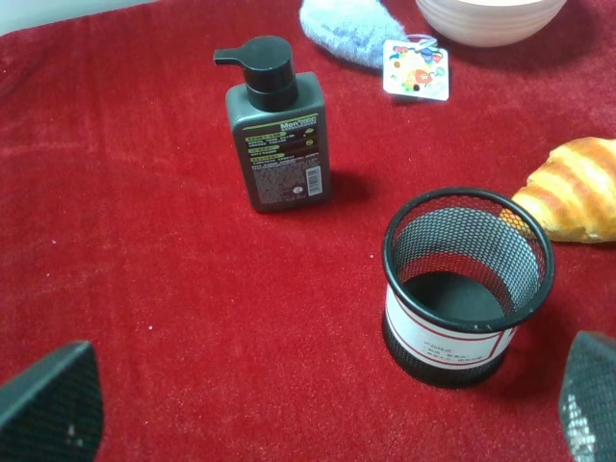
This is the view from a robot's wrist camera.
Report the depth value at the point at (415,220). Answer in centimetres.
33.4

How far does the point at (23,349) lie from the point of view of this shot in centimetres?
39.8

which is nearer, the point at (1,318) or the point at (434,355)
point at (434,355)

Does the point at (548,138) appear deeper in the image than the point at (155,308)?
Yes.

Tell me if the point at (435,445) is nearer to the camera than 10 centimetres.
No.

